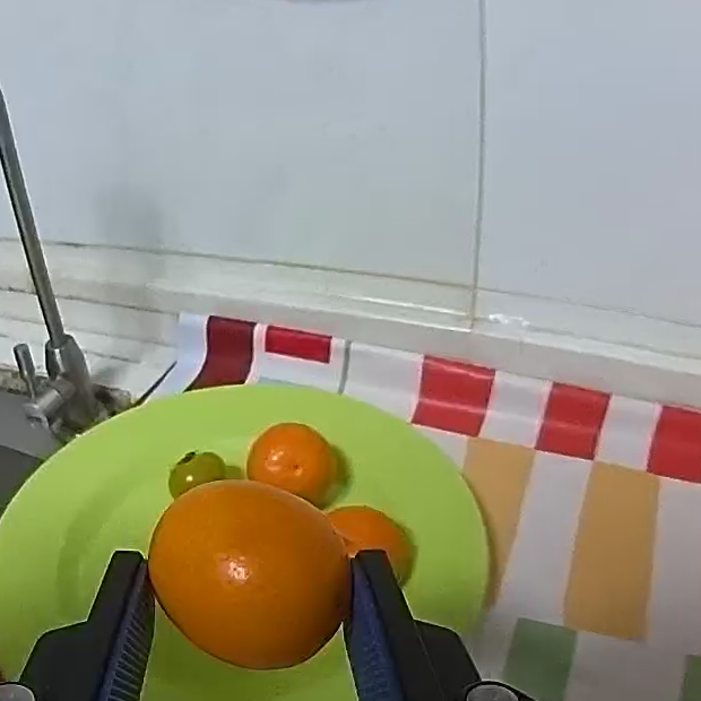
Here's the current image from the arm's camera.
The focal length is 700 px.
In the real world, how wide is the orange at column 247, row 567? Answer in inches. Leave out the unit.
1.3

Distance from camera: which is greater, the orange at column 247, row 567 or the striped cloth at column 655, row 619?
striped cloth

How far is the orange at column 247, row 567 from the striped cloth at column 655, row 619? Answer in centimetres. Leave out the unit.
23.8

